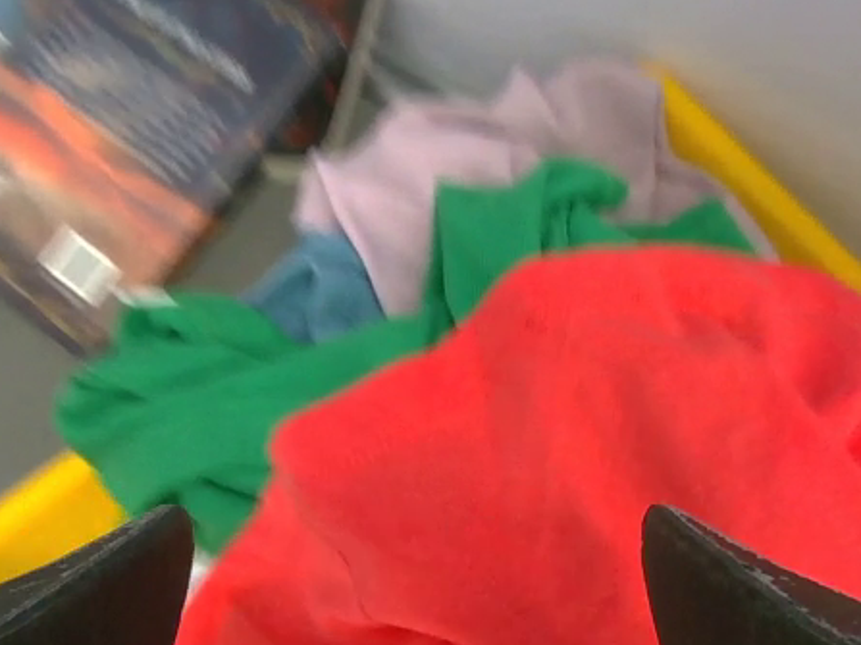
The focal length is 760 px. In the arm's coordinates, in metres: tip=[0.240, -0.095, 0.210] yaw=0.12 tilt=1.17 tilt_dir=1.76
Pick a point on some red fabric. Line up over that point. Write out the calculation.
Red fabric: pixel (422, 634)
Where the gripper would land: (443, 547)
Error right in the picture ≈ -0.006 m
Error up in the picture ≈ -0.020 m
Picture right, in the arm's axes = (cos(yaw), sin(yaw)) = (cos(0.12), sin(0.12)) = (0.993, 0.120)
Picture up, in the arm's axes = (-sin(yaw), cos(yaw)) = (-0.120, 0.993)
Move = error right × picture right + error up × picture up = -0.006 × (0.993, 0.120) + (-0.020) × (-0.120, 0.993) = (-0.004, -0.021) m
Goal = tip + move = (0.240, -0.095) + (-0.004, -0.021) = (0.236, -0.116) m
Distance to move = √((-0.004)² + (-0.021)²) = 0.021 m
Already lined up (within 0.02 m)? 0.021 ≥ 0.02, so no
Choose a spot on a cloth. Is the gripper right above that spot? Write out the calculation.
Cloth: pixel (598, 112)
Where the gripper would land: (443, 547)
Error right in the picture ≈ 0.055 m
Error up in the picture ≈ 0.190 m
Picture right, in the arm's axes = (cos(yaw), sin(yaw)) = (cos(0.12), sin(0.12)) = (0.993, 0.120)
Picture up, in the arm's axes = (-sin(yaw), cos(yaw)) = (-0.120, 0.993)
Move = error right × picture right + error up × picture up = 0.055 × (0.993, 0.120) + 0.190 × (-0.120, 0.993) = (0.032, 0.195) m
Goal = tip + move = (0.240, -0.095) + (0.032, 0.195) = (0.272, 0.100) m
Distance to move = √(0.032² + 0.195²) = 0.198 m
Lined up (within 0.02 m)? 0.198 ≥ 0.02, so no
